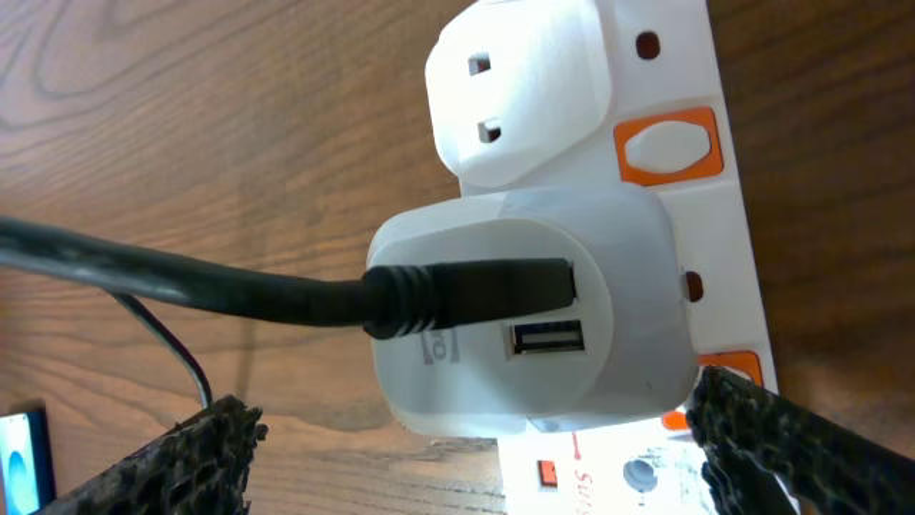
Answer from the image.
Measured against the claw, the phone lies left.
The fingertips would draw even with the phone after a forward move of 164 millimeters.
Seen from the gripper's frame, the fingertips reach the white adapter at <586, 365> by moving 23 millimeters to the right, 21 millimeters up and 8 millimeters back.
